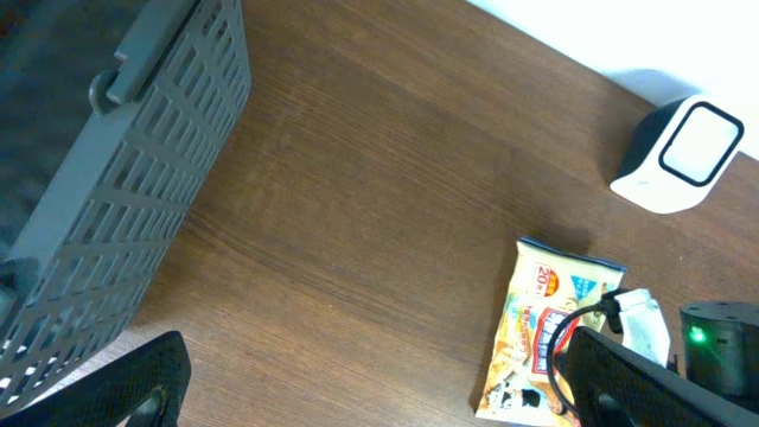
Operator question: is the snack bag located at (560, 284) to the gripper's left in this view? -> nope
From the jaws, how far left or right is the grey basket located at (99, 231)? -> left by 0.176 m
Along the approach direction, how far must the gripper still advance to reach the grey basket? -> approximately 0.138 m
